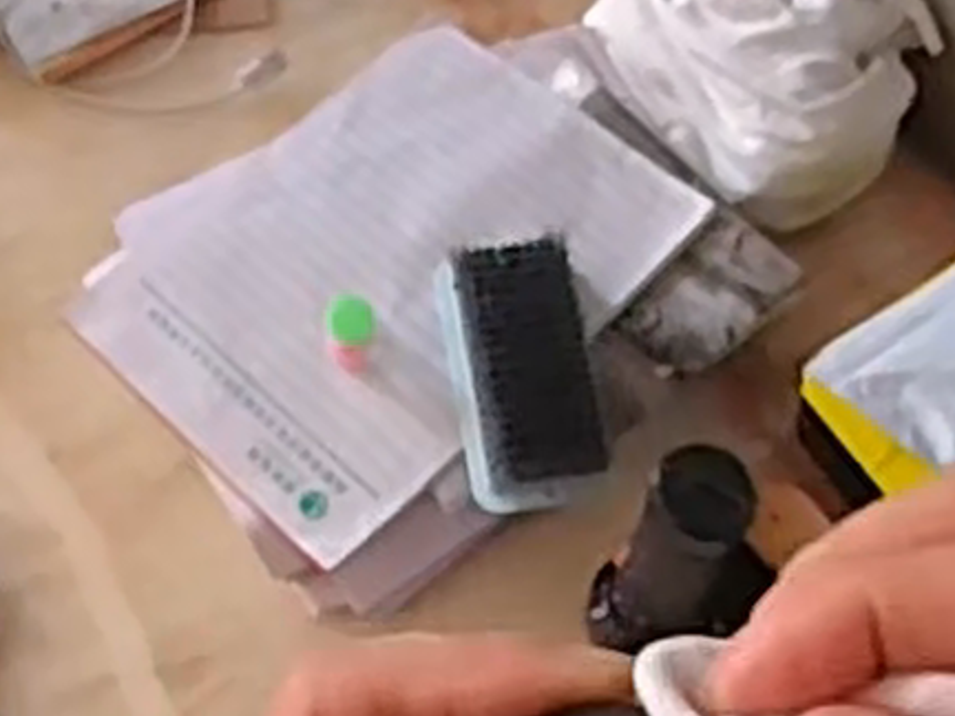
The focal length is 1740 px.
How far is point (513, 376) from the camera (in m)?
0.76
